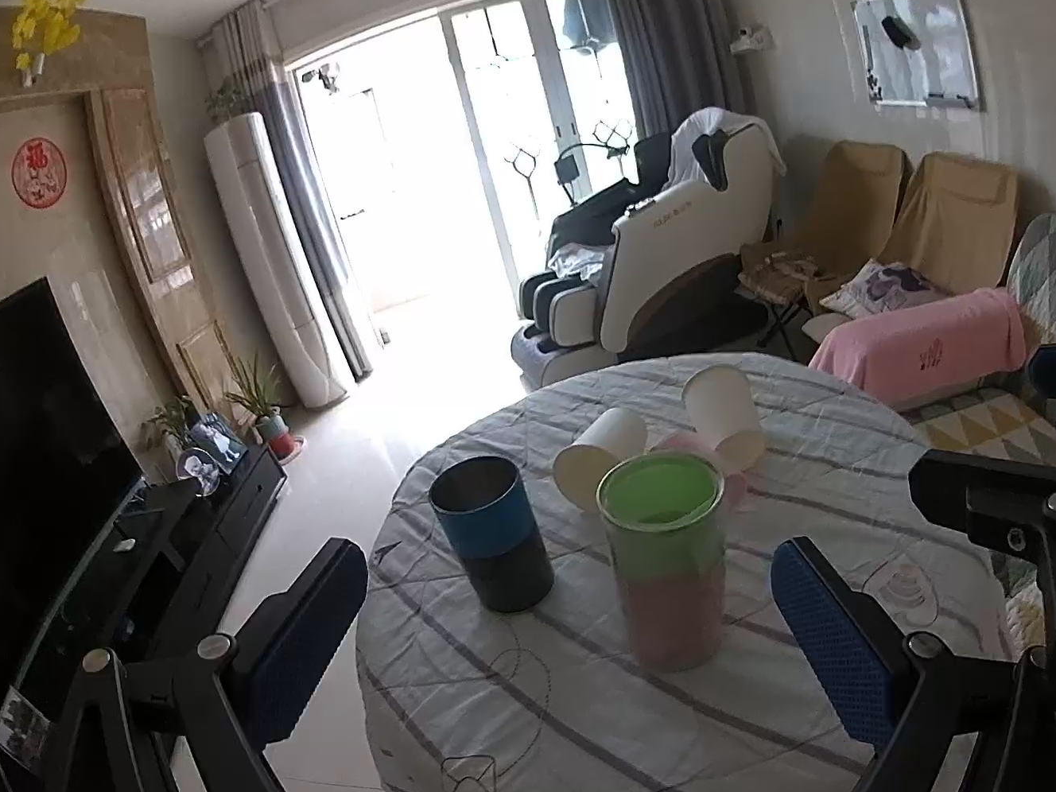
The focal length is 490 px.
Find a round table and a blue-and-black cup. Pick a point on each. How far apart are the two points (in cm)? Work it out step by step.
Round table: pixel (657, 752), depth ~ 22.7 cm
Blue-and-black cup: pixel (490, 531), depth ~ 30.7 cm
Offset in the image plane ~ 15.7 cm
Depth offset = 30.7 - 22.7 = 8.0 cm
Straight-line distance = sqrt(offset in the image plane**2 + depth offset**2) = sqrt(15.7**2 + 8.0**2) = 17.6 cm
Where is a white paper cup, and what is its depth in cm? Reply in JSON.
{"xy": [603, 452], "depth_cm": 39.4}
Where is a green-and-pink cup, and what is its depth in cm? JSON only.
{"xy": [666, 563], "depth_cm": 23.3}
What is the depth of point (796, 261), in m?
1.807
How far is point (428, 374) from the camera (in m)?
2.566
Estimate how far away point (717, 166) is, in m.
1.753
